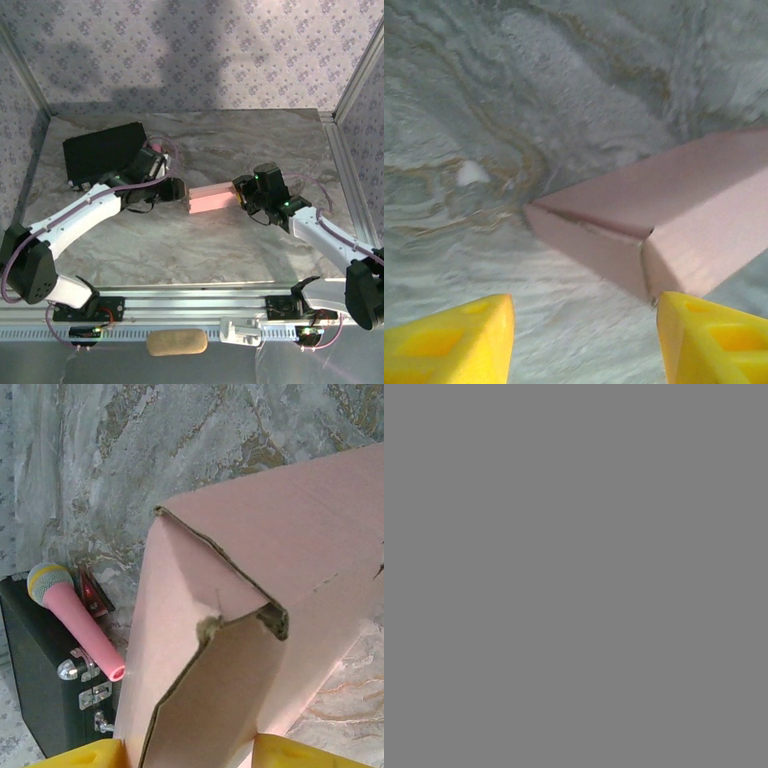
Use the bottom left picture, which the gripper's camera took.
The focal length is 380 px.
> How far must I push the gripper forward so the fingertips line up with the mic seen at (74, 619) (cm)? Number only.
29.4
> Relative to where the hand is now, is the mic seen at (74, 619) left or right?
left
